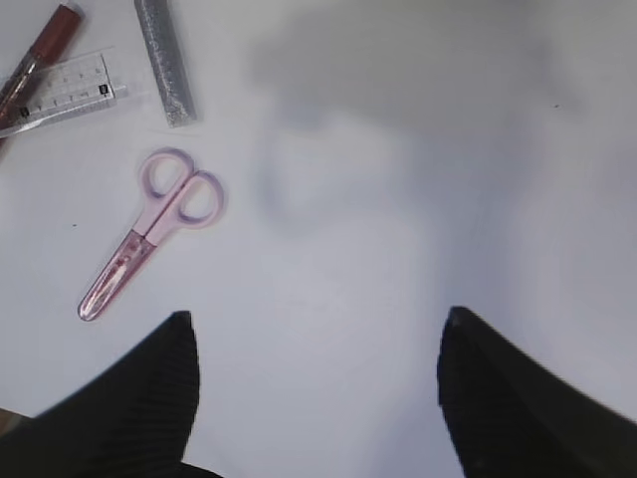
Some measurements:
The sideways correction needed to align the end effector with the pink scissors seen at <148, 229> is 10 cm to the left.
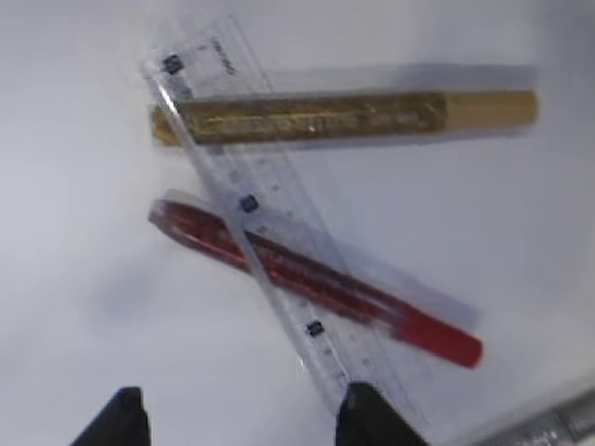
The sideways correction needed to align the end effector with the gold glue pen seen at <340, 115> is 4 cm to the right.
